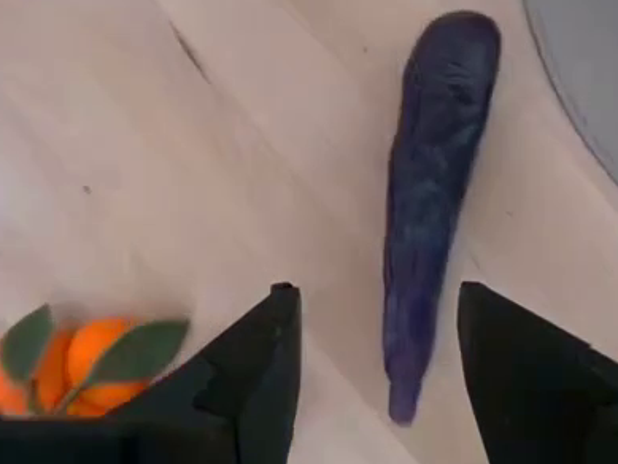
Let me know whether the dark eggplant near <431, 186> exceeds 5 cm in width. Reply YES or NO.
NO
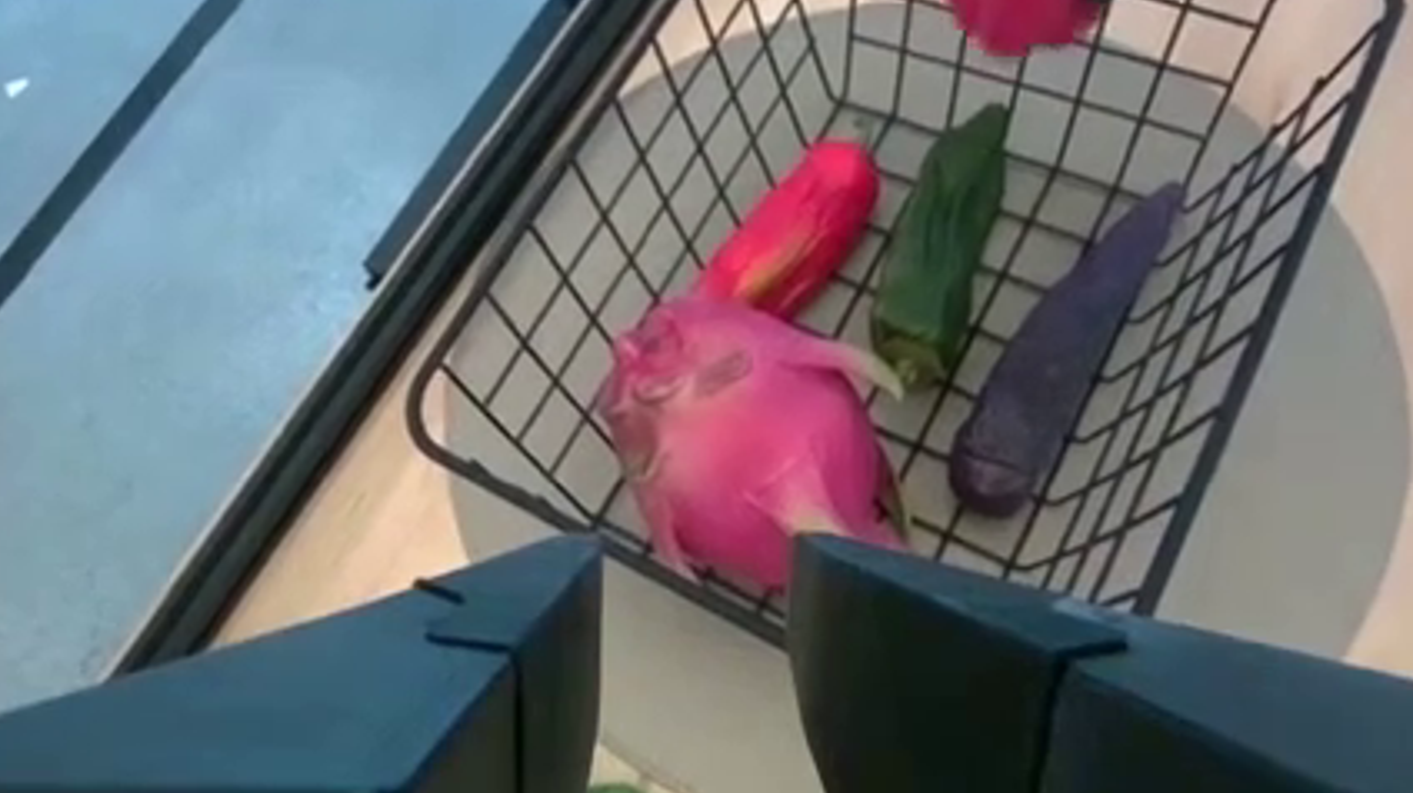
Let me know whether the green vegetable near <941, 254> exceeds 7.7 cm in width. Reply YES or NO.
NO
